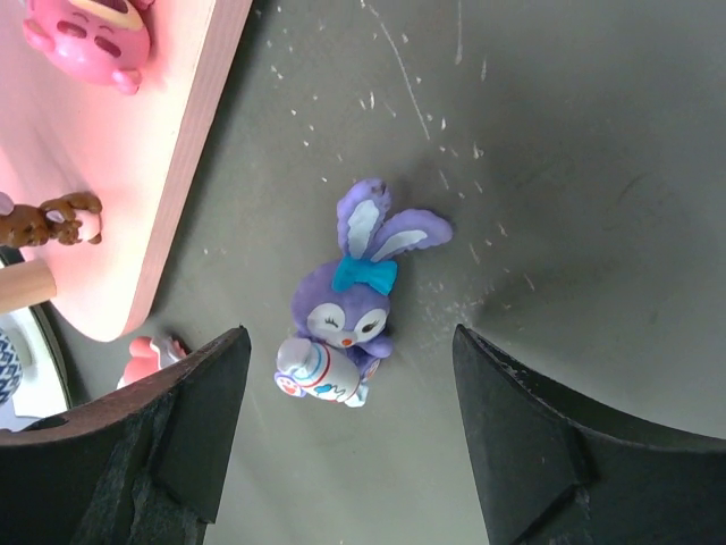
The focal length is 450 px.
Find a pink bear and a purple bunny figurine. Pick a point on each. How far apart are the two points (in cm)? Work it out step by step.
Pink bear: pixel (96, 40), depth: about 14.0 cm
Purple bunny figurine: pixel (342, 303), depth: about 15.0 cm
Gap in the image plane: about 11.5 cm
Depth gap = 15.0 - 14.0 = 1.0 cm
Distance = sqrt(gap in the image plane^2 + depth gap^2) = sqrt(11.5^2 + 1.0^2) = 11.5 cm
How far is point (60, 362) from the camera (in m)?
0.431
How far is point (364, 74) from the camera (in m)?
0.148
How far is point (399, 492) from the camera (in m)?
0.210
